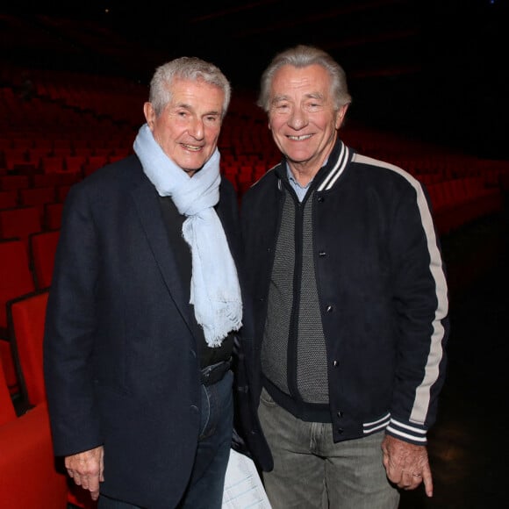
<question>What's the distance to the grey trousers at (321, 465) from the camera position in metres? Roughly is fine.</question>
<answer>1.8 meters</answer>
<question>How much larger is the depth of the seat backrest at (29, 341) than that of the dark varsity jacket at (357, 297) in metres? Roughly is fine.</question>
<answer>0.3 meters</answer>
<question>How far from the camera would you say the light blue scarf at (198, 236) is in metres? Roughly is fine.</question>
<answer>1.6 meters</answer>
